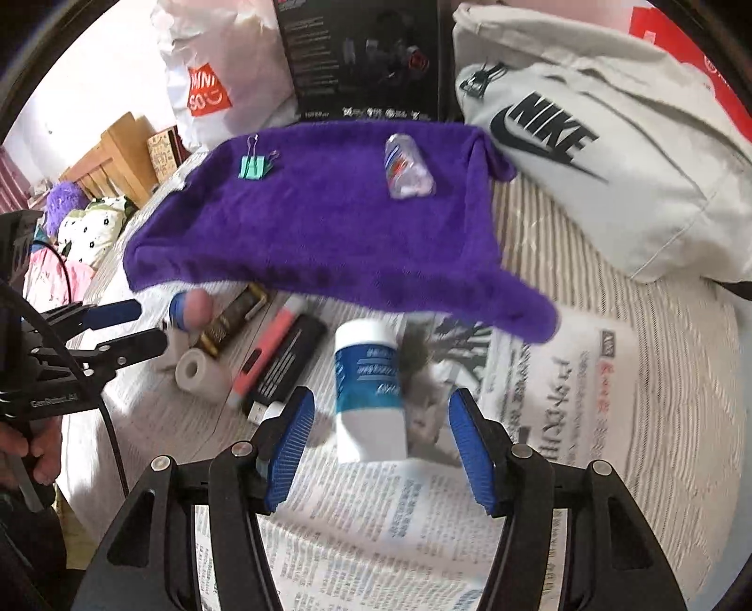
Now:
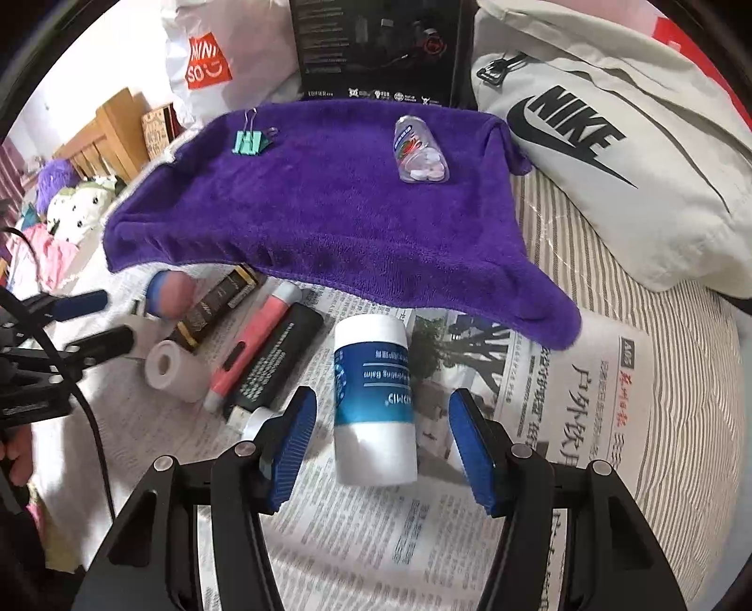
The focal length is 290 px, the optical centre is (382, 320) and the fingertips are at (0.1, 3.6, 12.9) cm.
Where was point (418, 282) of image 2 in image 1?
[406, 291]
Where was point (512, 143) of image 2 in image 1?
[495, 152]
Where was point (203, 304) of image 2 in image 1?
[222, 318]
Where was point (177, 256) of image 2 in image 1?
[194, 276]
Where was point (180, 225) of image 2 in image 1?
[195, 249]
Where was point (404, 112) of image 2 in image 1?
[394, 130]
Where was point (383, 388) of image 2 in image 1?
[374, 382]
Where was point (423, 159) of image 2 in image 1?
[412, 175]
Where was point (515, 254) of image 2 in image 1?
[491, 264]
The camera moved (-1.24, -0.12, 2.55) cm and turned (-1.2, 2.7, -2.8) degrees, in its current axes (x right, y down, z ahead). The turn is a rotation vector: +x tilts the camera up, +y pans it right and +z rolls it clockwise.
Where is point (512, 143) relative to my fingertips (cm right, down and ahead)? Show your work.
Match in image 1: (495, 152)
Lens distortion: too large to triangulate
Depth ≈ 22.5 cm
Right of the camera ≈ 12.8 cm
Down from the camera ≈ -17.4 cm
Offset = (right, down, depth) - fingertips = (12.8, -17.4, 22.5) - (0.1, 3.6, 12.9) = (12.7, -21.0, 9.6) cm
Is that point where the fingertips would close? no
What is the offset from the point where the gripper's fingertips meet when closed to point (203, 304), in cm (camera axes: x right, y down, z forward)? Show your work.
Match in image 1: (222, 318)
Lens distortion: too large to triangulate
Depth ≈ 16.4 cm
Right of the camera ≈ -11.8 cm
Down from the camera ≈ -1.0 cm
Offset = (right, down, depth) - fingertips = (-11.8, -1.0, 16.4) - (0.1, 3.6, 12.9) = (-11.9, -4.6, 3.5) cm
Is that point where the fingertips would close? no
